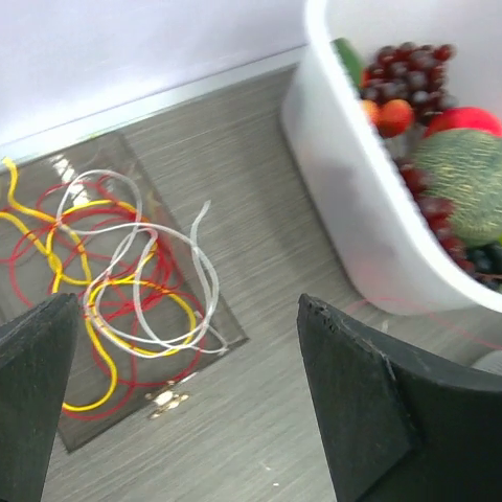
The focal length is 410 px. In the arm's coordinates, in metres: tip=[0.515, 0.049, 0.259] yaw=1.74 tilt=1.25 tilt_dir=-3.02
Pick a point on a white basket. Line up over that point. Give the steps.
White basket: at (389, 251)
Where the gripper would land: (150, 369)
Offset right in the image ~ 0.192 m
Offset up in the image ~ 0.089 m
Image right, in the arm's axes = (cos(yaw), sin(yaw)) = (cos(1.74), sin(1.74)) = (-0.168, 0.986)
Image up, in the arm's axes = (-sin(yaw), cos(yaw)) = (-0.986, -0.168)
Move = offset right * image right + offset up * image up = 0.192 * (-0.168, 0.986) + 0.089 * (-0.986, -0.168) = (-0.120, 0.174) m
New position = tip + move = (0.515, 0.049) + (-0.120, 0.174) = (0.395, 0.223) m
Length of the move = sqrt((-0.120)**2 + 0.174**2) = 0.211 m
Lined up before moving (within 0.02 m)? 0.211 >= 0.02, so no
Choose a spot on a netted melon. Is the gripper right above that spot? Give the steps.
Netted melon: at (478, 169)
Where the gripper would land: (150, 369)
Offset right in the image ~ 0.281 m
Offset up in the image ~ 0.165 m
Image right, in the arm's axes = (cos(yaw), sin(yaw)) = (cos(1.74), sin(1.74)) = (-0.168, 0.986)
Image up, in the arm's axes = (-sin(yaw), cos(yaw)) = (-0.986, -0.168)
Move = offset right * image right + offset up * image up = 0.281 * (-0.168, 0.986) + 0.165 * (-0.986, -0.168) = (-0.210, 0.249) m
New position = tip + move = (0.515, 0.049) + (-0.210, 0.249) = (0.305, 0.298) m
Length of the move = sqrt((-0.210)**2 + 0.249**2) = 0.326 m
Lined up (within 0.02 m)? 0.326 >= 0.02, so no
